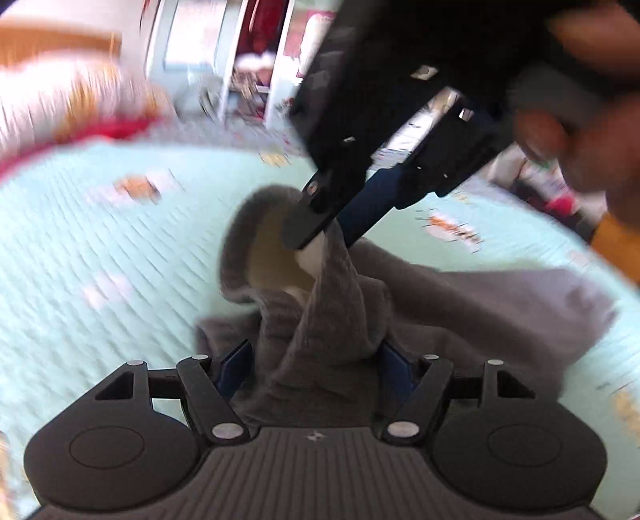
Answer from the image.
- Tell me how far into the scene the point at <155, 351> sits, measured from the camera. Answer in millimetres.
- 177 mm
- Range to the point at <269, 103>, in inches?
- 78.2 in
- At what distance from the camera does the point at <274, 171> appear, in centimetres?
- 62.0 cm
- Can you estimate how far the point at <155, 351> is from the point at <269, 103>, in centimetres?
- 226.3 cm
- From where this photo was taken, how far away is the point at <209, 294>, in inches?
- 9.5 in
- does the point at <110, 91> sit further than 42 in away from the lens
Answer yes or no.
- no
